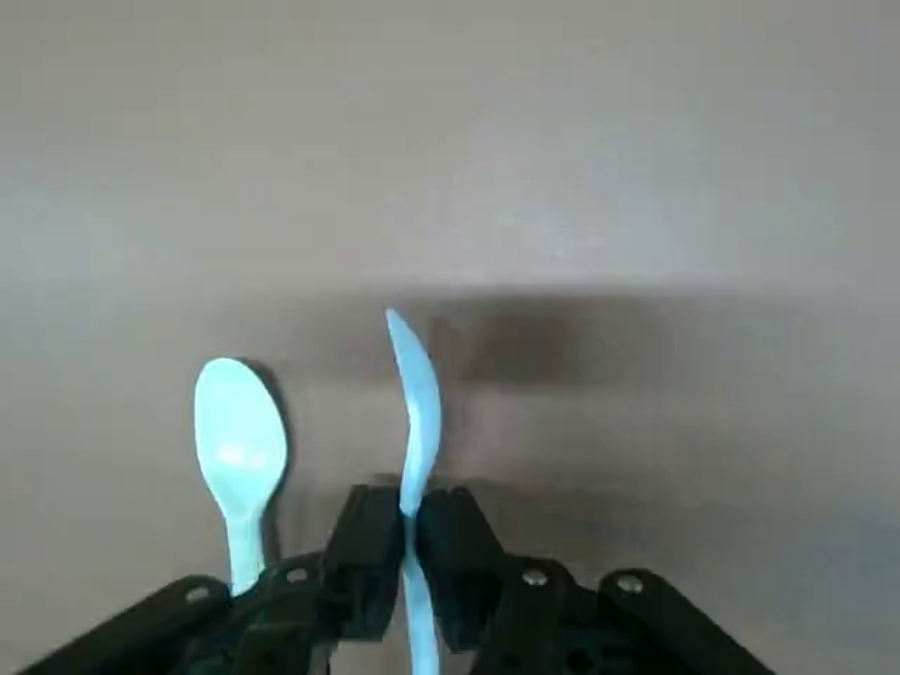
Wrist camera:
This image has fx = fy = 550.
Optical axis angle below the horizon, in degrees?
78°
